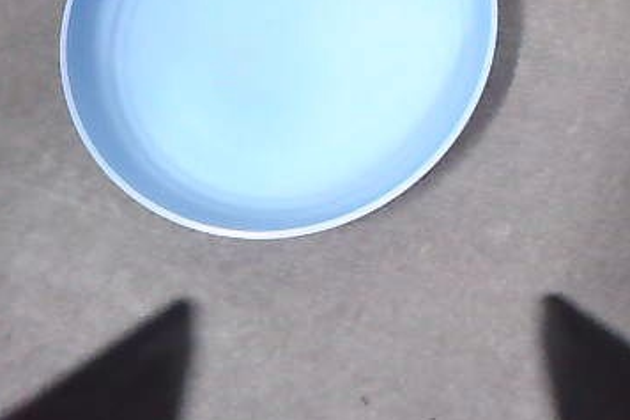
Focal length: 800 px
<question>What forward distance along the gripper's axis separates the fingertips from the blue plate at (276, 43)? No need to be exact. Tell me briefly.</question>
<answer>About 26cm, forward only.</answer>
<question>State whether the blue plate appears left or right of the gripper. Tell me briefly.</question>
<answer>Left, no doubt.</answer>
